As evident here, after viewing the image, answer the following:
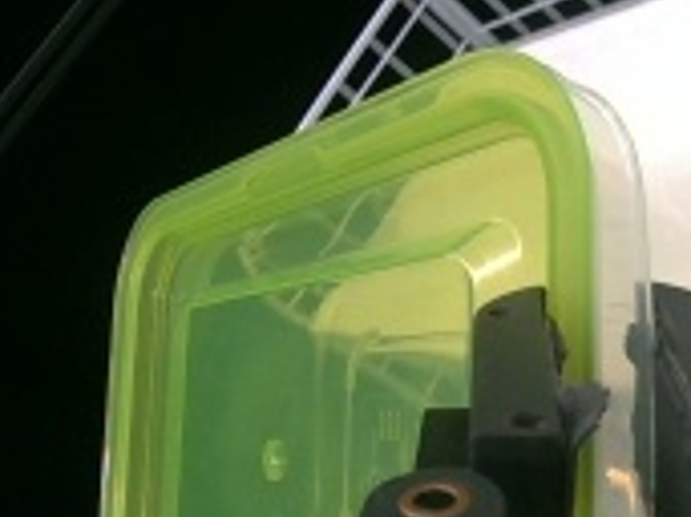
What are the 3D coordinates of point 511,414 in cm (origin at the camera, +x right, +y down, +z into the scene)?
(1.5, 1.4, 7.8)

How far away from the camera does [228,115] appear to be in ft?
3.963

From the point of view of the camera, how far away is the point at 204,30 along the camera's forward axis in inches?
47.05

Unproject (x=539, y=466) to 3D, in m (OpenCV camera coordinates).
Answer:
(0.017, 0.018, 0.075)

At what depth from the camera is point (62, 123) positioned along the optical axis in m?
1.137

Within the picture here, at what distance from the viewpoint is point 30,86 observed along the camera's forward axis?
3.691 feet

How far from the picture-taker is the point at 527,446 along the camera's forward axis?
75 mm

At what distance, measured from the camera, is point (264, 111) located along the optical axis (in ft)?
4.019

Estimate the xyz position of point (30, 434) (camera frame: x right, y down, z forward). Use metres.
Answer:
(-0.368, 0.213, 1.133)

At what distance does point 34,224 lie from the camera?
3.702 ft

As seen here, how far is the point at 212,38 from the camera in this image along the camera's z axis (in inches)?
47.15

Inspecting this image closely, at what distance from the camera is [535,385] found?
0.272 feet
